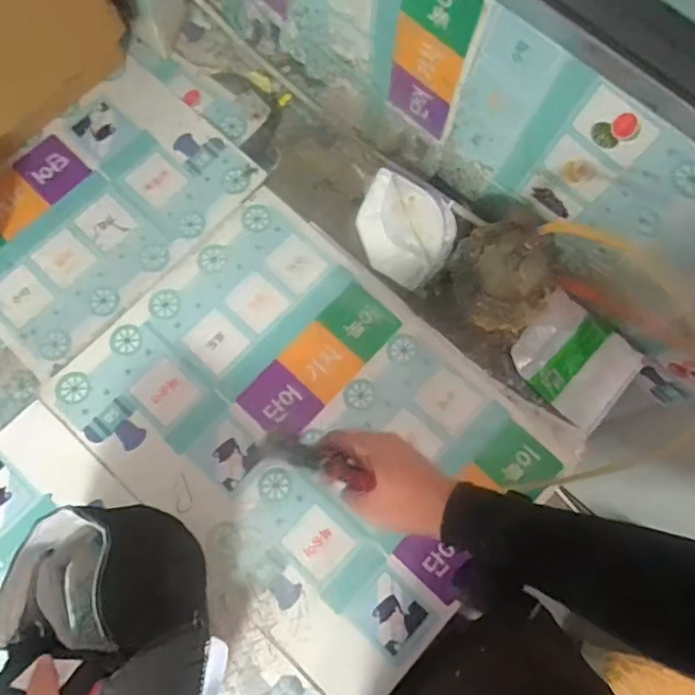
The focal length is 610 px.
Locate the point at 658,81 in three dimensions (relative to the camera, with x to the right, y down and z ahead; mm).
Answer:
(251, -215, 492)

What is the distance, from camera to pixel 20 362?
0.762 metres

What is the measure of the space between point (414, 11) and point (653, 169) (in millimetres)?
284

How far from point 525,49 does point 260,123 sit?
408mm

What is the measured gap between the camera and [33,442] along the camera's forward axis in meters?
0.729

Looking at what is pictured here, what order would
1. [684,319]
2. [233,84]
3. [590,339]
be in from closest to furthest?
1. [684,319]
2. [590,339]
3. [233,84]

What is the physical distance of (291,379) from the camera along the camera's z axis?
2.495 ft

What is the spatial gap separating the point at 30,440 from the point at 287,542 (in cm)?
33.1

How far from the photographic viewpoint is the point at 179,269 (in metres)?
0.794

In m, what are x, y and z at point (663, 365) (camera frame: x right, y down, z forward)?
(0.408, 0.023, 0.786)

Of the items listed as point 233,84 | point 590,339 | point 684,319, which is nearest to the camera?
point 684,319

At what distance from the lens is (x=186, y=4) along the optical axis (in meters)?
0.886

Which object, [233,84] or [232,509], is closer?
[232,509]

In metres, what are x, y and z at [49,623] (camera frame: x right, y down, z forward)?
(-0.298, 0.276, 0.610)

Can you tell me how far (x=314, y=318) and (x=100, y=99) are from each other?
1.438 ft

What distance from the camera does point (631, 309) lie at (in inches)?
29.39

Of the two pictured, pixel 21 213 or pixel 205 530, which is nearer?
pixel 205 530

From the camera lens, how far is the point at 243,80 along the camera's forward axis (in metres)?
0.867

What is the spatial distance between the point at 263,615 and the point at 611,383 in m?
0.510

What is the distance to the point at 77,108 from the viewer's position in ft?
2.787

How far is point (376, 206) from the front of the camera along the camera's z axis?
2.489 feet

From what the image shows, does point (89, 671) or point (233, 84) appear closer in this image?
point (89, 671)

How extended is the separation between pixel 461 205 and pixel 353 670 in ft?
1.883
